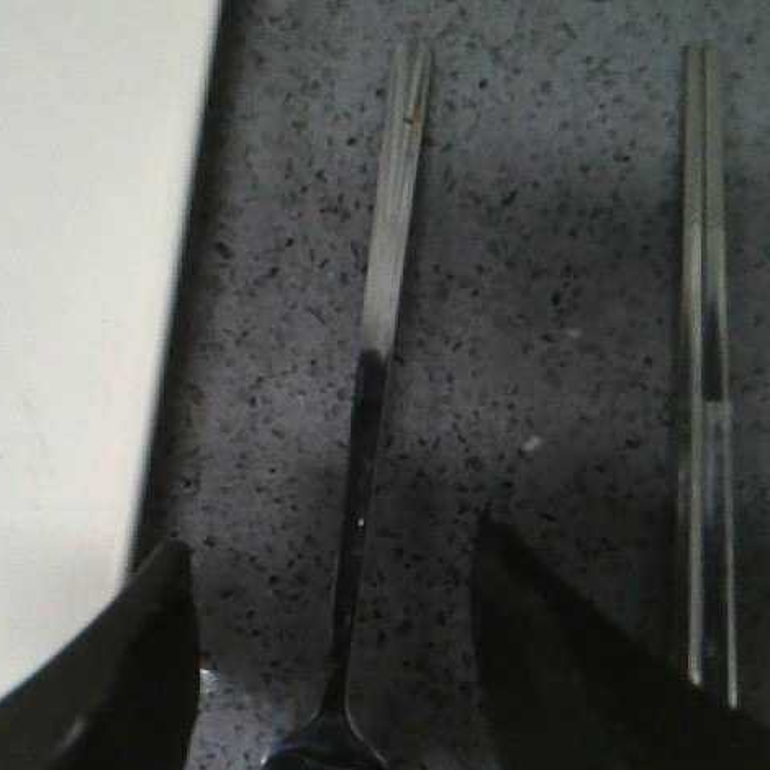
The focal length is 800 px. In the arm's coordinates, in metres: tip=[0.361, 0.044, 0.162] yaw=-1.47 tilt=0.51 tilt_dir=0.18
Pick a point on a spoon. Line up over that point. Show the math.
Spoon: at (321, 754)
Spot straight below the gripper: (349, 566)
Offset right in the picture ≈ -0.005 m
Offset up in the picture ≈ -0.032 m
Picture right, in the arm's axes = (cos(yaw), sin(yaw)) = (cos(-1.47), sin(-1.47)) = (0.101, -0.995)
Picture up, in the arm's axes = (-sin(yaw), cos(yaw)) = (0.995, 0.101)
Move = offset right × picture right + offset up × picture up = -0.005 × (0.101, -0.995) + (-0.032) × (0.995, 0.101) = (-0.032, 0.002) m
New position = tip + move = (0.361, 0.044) + (-0.032, 0.002) = (0.329, 0.046) m
Length of the move = √((-0.032)² + 0.002²) = 0.032 m
Lined up to begin with (within 0.02 m)? 0.032 ≥ 0.02, so no
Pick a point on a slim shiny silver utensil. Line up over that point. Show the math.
Slim shiny silver utensil: at (705, 572)
Spot straight below the gripper: (349, 566)
Offset right in the picture ≈ 0.069 m
Offset up in the picture ≈ -0.003 m
Picture right, in the arm's axes = (cos(yaw), sin(yaw)) = (cos(-1.47), sin(-1.47)) = (0.101, -0.995)
Picture up, in the arm's axes = (-sin(yaw), cos(yaw)) = (0.995, 0.101)
Move = offset right × picture right + offset up × picture up = 0.069 × (0.101, -0.995) + (-0.003) × (0.995, 0.101) = (0.004, -0.069) m
New position = tip + move = (0.361, 0.044) + (0.004, -0.069) = (0.365, -0.025) m
Length of the move = √(0.004² + (-0.069)²) = 0.069 m
Lined up to begin with (within 0.02 m)? 0.069 ≥ 0.02, so no
